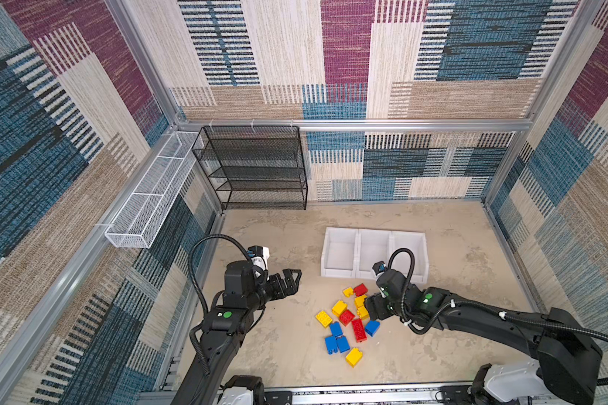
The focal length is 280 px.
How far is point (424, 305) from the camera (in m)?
0.599
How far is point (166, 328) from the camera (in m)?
0.888
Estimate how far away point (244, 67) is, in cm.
82.1
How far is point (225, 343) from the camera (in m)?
0.514
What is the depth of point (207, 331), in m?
0.533
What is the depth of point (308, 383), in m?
0.784
